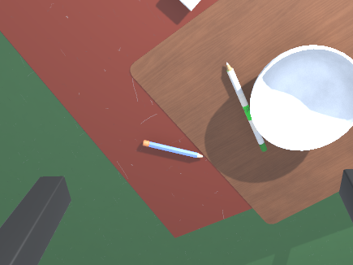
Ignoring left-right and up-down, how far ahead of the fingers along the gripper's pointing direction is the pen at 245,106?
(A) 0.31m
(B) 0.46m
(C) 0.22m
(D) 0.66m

A

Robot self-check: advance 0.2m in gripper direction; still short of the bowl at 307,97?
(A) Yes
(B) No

A

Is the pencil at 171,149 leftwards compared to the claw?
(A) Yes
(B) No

A

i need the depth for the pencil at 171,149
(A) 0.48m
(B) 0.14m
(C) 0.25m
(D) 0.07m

A

